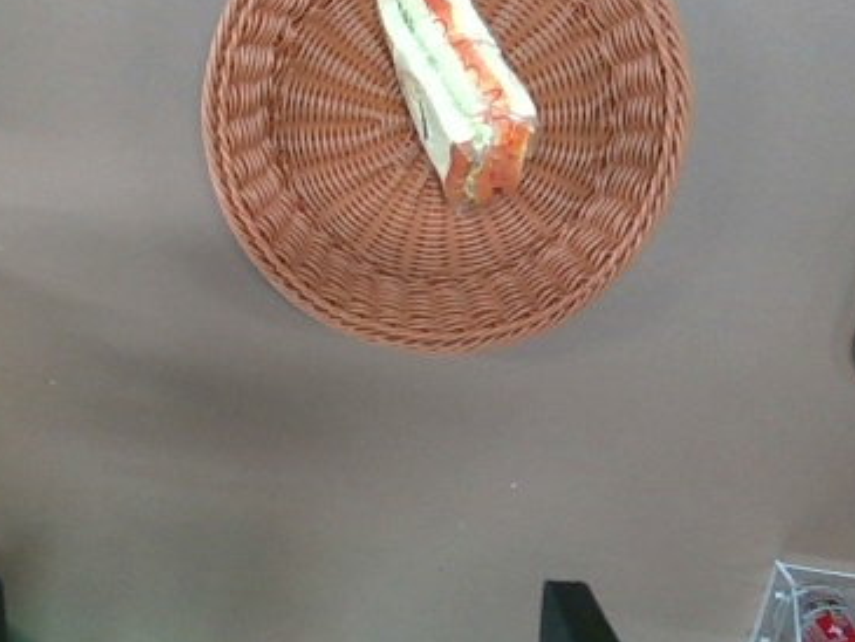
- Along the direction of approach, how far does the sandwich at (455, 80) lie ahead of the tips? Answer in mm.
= 350
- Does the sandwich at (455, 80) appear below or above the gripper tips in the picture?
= Above
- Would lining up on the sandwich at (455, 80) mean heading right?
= Yes
